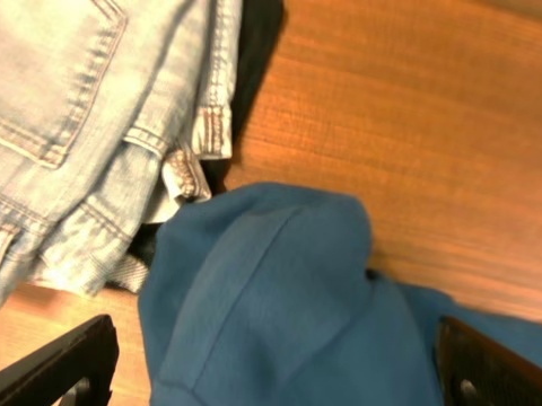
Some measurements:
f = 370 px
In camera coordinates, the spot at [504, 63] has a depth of 309 mm.
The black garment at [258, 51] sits 284 mm from the camera.
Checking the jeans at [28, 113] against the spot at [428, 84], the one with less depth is the jeans at [28, 113].
